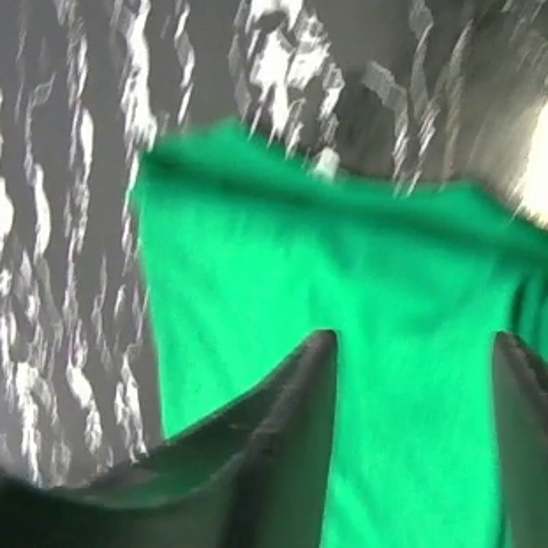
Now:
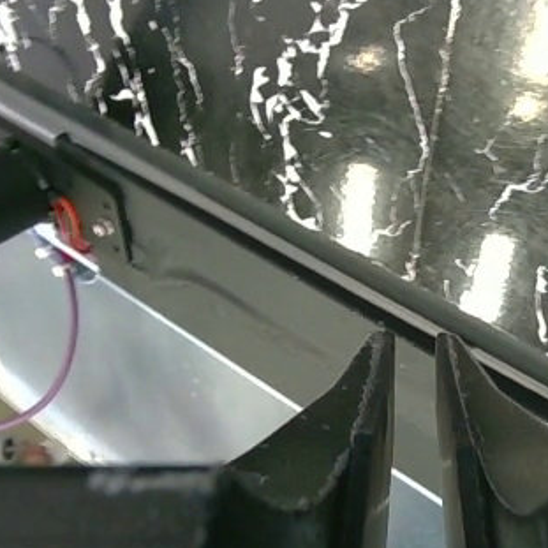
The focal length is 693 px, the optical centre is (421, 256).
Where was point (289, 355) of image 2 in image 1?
out of view
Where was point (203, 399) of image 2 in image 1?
out of view
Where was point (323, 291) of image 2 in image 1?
out of view
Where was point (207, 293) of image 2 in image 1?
out of view
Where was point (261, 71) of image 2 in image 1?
out of view
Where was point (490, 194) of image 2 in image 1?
out of view
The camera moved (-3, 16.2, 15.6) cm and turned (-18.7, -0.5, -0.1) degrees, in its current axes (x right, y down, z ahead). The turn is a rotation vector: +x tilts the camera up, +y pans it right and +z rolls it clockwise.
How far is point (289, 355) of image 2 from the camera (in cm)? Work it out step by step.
In image 1: out of view, so can't triangulate
Depth by eye: about 46.2 cm
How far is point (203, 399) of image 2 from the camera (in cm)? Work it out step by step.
In image 1: out of view, so can't triangulate
Depth by eye: about 58.2 cm
